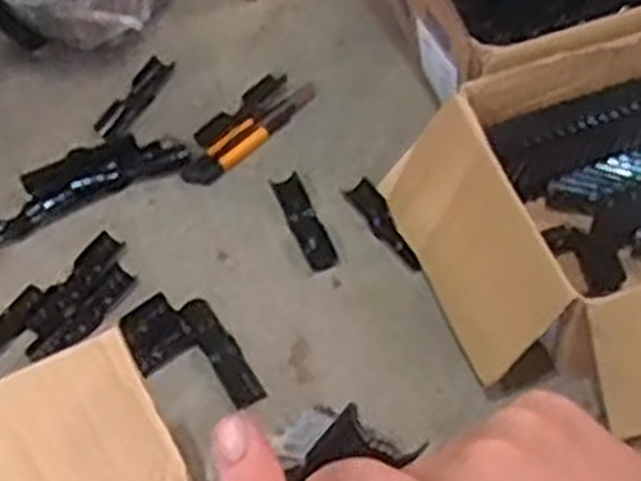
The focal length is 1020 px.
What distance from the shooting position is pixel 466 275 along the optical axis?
2.978 ft

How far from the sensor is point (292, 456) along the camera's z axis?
0.842 m

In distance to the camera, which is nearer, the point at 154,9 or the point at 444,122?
the point at 444,122

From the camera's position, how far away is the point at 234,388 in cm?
94.4

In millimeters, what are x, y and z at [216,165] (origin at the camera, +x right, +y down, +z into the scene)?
(-112, -80, 1114)

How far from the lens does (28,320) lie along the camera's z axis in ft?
3.335

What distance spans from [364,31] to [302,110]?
0.175 m

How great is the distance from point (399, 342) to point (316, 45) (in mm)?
436

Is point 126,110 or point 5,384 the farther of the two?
point 126,110

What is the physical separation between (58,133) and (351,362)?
1.485 feet

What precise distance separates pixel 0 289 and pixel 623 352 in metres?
0.612

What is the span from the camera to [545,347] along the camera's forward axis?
92.1 centimetres

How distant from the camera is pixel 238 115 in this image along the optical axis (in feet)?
3.809

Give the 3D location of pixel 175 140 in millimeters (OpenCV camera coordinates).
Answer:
(-159, -110, 1141)

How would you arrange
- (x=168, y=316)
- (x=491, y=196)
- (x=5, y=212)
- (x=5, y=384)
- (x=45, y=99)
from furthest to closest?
(x=45, y=99) → (x=5, y=212) → (x=168, y=316) → (x=491, y=196) → (x=5, y=384)

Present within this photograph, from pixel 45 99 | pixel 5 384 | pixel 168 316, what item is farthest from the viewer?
pixel 45 99

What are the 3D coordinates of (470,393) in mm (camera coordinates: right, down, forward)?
(137, 140, 924)

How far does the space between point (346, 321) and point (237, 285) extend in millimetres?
119

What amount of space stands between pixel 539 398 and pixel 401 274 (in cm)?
65.8

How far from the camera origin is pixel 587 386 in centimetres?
89.0

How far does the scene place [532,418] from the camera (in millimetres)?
325

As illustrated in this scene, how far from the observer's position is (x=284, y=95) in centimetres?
115.0

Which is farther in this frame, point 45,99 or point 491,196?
point 45,99
